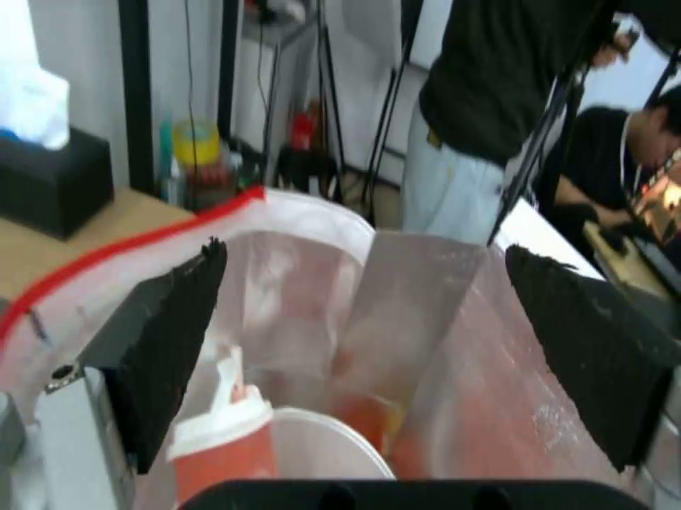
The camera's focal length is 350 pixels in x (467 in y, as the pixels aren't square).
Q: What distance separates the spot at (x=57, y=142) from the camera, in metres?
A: about 0.558m
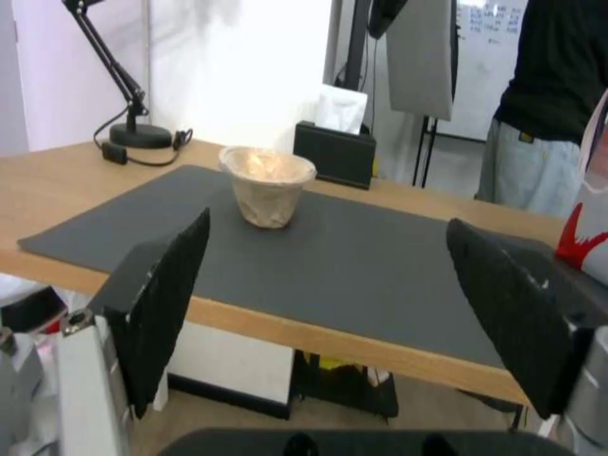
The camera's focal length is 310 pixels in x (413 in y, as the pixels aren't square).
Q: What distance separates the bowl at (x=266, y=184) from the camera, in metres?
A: about 0.397m
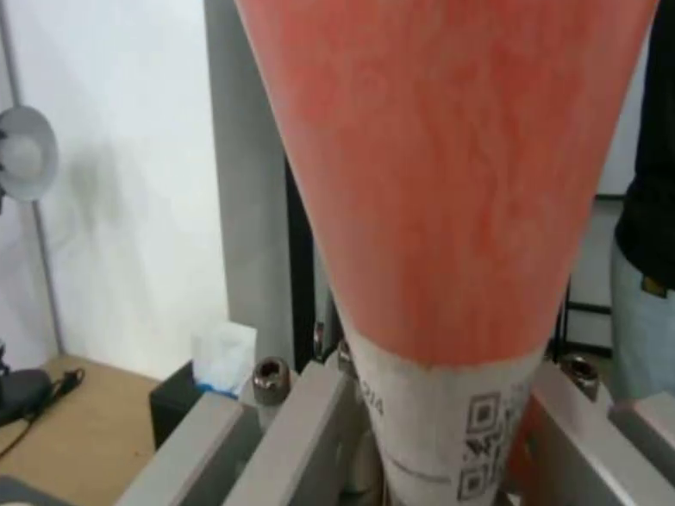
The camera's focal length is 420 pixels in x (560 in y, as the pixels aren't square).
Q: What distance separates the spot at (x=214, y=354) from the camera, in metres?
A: about 0.734m
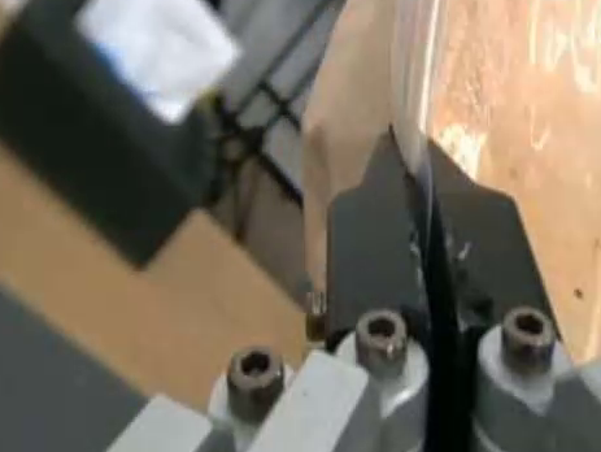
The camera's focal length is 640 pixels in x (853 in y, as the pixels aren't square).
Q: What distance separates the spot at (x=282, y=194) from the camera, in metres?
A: about 2.973m
